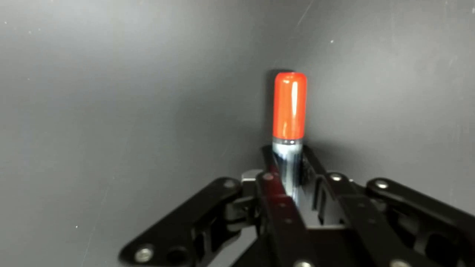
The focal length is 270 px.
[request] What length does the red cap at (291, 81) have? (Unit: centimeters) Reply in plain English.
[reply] It's about 3.7 cm long.
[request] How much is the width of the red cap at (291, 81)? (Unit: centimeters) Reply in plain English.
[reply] Approximately 1.7 cm.
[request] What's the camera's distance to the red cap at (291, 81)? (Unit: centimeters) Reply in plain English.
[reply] Somewhere near 14.7 cm.
